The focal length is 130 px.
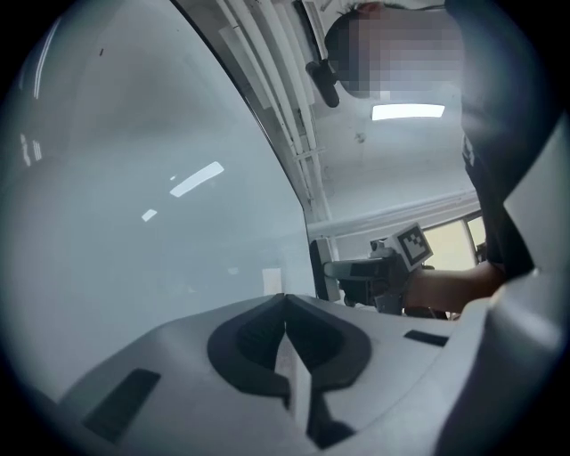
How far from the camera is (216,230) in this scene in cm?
12.7

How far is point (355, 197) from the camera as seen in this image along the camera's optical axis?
2485 mm

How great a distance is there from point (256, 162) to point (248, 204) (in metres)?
0.11

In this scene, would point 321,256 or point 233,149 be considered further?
point 321,256

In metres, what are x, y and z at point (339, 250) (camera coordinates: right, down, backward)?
(0.991, 0.428, -2.334)

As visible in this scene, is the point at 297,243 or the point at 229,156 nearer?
the point at 229,156

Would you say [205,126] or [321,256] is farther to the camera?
[321,256]

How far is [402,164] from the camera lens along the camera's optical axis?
243.0 cm

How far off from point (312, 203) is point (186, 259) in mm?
2624

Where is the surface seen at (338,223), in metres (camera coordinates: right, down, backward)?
(0.807, -0.064, -1.949)

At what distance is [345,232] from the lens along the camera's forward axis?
230.6 cm

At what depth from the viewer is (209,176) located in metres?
0.13

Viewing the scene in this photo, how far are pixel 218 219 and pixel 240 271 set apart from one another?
0.07 meters

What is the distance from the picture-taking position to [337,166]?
8.879 ft

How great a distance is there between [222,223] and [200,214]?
2.9 cm

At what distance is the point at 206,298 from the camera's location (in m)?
0.10

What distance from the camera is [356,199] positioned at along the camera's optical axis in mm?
2465
